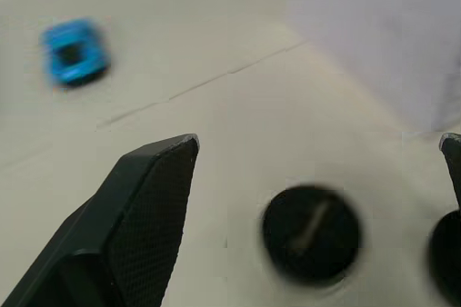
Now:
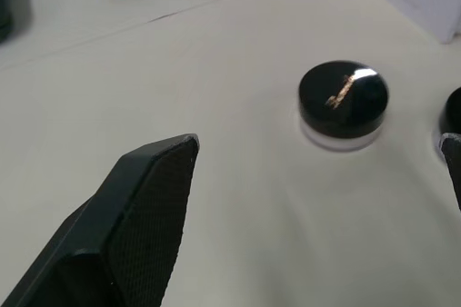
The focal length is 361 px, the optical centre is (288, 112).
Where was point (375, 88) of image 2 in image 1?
[348, 225]
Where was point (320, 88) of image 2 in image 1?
[284, 228]
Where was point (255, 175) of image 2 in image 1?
out of view
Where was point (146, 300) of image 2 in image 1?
on the gripper
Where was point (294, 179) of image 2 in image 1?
out of view
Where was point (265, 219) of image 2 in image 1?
out of view
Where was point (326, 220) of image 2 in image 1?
out of view
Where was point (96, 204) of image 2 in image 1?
on the gripper
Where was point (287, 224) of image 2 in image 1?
out of view
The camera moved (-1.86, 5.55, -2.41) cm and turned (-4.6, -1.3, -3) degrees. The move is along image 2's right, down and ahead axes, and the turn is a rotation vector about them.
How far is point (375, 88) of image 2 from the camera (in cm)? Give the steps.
In image 1: (348, 225)
Lens distortion: small
Without the rotation = (348, 225) rotated by (4.6, 1.3, 3) degrees = (350, 197)
Shift in y = 197 − 88 = 109 px
Pixels from centre = 197 − 112 = 85 px
Depth = (focal length × move down − pixels from centre × move ahead) / shift = (361 × 5.55 − 85 × (-2.41)) / 109 = (2003.55 − (-204.85)) / 109 = 2208.4 / 109 = 20.3 cm
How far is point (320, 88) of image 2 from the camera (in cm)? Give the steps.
In image 1: (284, 228)
Lens distortion: small
Without the rotation = (284, 228) rotated by (4.6, 1.3, 3) degrees = (287, 197)
Shift in y = 197 − 88 = 109 px
Pixels from centre = 197 − 112 = 85 px
Depth = (focal length × move down − pixels from centre × move ahead) / shift = (361 × 5.55 − 85 × (-2.41)) / 109 = (2003.55 − (-204.85)) / 109 = 2208.4 / 109 = 20.3 cm
